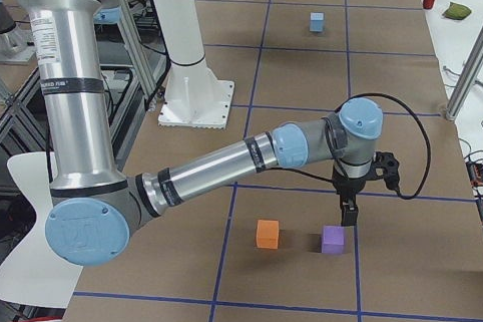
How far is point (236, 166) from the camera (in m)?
0.751
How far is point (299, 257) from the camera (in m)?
1.100
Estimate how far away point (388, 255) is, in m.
1.104
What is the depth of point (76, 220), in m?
0.562
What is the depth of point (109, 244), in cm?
58.3
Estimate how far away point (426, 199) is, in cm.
122.7
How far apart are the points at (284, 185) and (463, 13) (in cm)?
159.4
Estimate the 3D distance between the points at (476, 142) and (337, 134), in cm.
111.6
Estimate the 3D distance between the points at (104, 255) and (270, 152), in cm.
35.6
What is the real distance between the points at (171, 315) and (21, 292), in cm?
84.6
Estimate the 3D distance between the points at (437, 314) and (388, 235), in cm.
26.4
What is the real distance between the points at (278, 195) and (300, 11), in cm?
116.0
